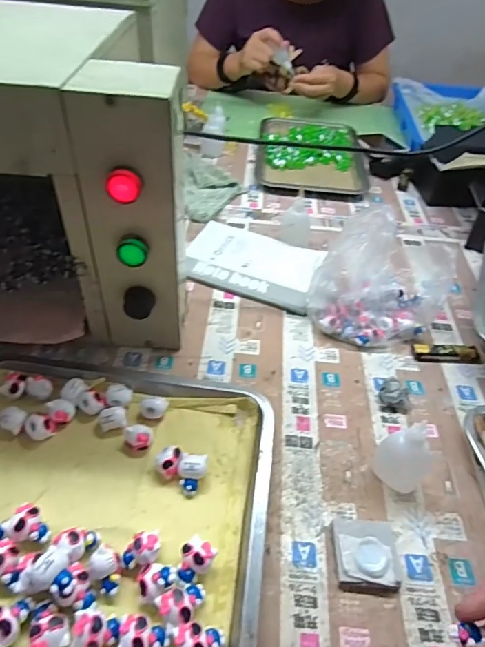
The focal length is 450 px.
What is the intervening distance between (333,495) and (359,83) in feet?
3.17

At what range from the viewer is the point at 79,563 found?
13.48 inches

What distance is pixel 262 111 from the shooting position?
1028mm

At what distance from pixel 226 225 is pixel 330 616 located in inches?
20.65

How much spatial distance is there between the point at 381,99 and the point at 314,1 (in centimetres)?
27.4

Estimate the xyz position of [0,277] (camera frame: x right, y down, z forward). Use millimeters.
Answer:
(-300, -58, 555)

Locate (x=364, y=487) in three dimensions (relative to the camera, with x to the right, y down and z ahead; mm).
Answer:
(114, 153, 420)

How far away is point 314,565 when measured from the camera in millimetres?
366

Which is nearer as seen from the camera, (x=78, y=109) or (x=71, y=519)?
(x=78, y=109)

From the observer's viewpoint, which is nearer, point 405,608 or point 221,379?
point 405,608

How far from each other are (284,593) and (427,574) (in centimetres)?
12.1

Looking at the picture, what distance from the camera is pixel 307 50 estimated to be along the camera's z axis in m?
1.02

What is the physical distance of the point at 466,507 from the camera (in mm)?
413

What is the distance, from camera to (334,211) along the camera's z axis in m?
0.76

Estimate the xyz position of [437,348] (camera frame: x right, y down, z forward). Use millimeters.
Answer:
(236, 30, 541)

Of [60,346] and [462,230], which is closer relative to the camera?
[60,346]

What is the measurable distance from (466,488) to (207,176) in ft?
1.96

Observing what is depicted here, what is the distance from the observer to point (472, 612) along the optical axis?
11.33 inches

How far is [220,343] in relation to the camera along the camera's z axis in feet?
1.74

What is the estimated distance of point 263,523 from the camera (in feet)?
1.21

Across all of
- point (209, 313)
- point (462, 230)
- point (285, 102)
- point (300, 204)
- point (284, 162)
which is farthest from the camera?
point (285, 102)

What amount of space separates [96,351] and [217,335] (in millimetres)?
140

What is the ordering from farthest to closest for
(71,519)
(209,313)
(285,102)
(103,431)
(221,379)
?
1. (285,102)
2. (209,313)
3. (221,379)
4. (103,431)
5. (71,519)
